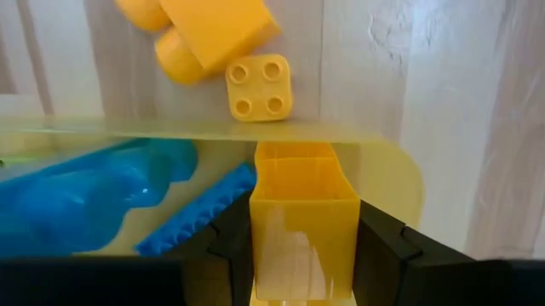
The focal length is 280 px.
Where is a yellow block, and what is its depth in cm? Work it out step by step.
Location: (303, 217)
Opposite edges: (251, 221), (358, 221)
Apparent span = 358 - 251 = 107 px
Real span ≈ 3.1 cm
Distance from the camera = focal length · real span / apparent span = 280 · 3.1 / 107 = 8.1 cm
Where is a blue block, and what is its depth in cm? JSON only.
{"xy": [66, 202], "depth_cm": 9.0}
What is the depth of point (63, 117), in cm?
17.8
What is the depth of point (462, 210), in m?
0.157
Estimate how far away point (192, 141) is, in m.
0.169
